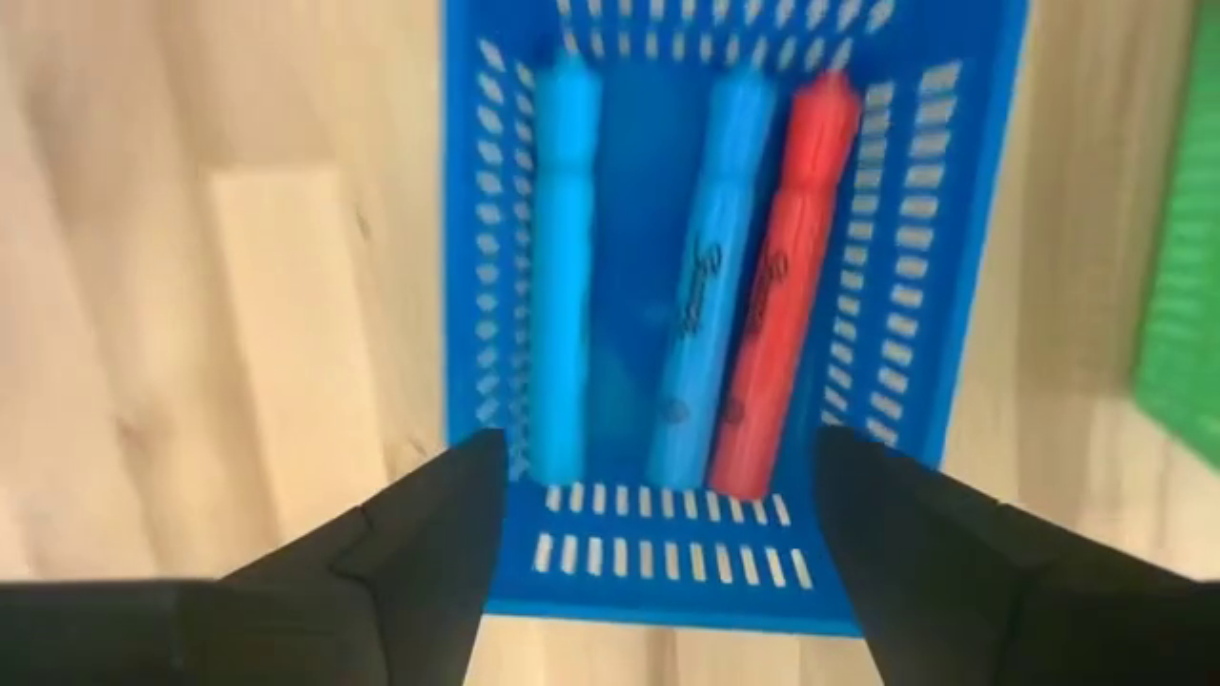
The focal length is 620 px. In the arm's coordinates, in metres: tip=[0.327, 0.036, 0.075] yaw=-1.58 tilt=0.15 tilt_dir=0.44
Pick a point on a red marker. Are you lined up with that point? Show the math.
Red marker: pixel (782, 277)
Where the gripper would land: (656, 348)
Gap right in the picture ≈ 0.034 m
Gap up in the picture ≈ 0.024 m
Picture right, in the arm's axes = (cos(yaw), sin(yaw)) = (cos(-1.58), sin(-1.58)) = (-0.009, -1.000)
Picture up, in the arm's axes = (-sin(yaw), cos(yaw)) = (1.000, -0.009)
Move = gap right × picture right + gap up × picture up = 0.034 × (-0.009, -1.000) + 0.024 × (1.000, -0.009) = (0.024, -0.034) m
Goal = tip + move = (0.327, 0.036) + (0.024, -0.034) = (0.351, 0.002) m
Distance to move = √(0.024² + (-0.034)²) = 0.042 m
Lined up (within 0.02 m)? 0.042 ≥ 0.02, so no
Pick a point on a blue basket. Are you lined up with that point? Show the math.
Blue basket: pixel (734, 580)
Where the gripper would land: (656, 348)
Gap right in the picture ≈ 0.022 m
Gap up in the picture ≈ -0.055 m
Picture right, in the arm's axes = (cos(yaw), sin(yaw)) = (cos(-1.58), sin(-1.58)) = (-0.009, -1.000)
Picture up, in the arm's axes = (-sin(yaw), cos(yaw)) = (1.000, -0.009)
Move = gap right × picture right + gap up × picture up = 0.022 × (-0.009, -1.000) + (-0.055) × (1.000, -0.009) = (-0.055, -0.022) m
Goal = tip + move = (0.327, 0.036) + (-0.055, -0.022) = (0.272, 0.014) m
Distance to move = √((-0.055)² + (-0.022)²) = 0.059 m
Lined up (within 0.02 m)? 0.059 ≥ 0.02, so no
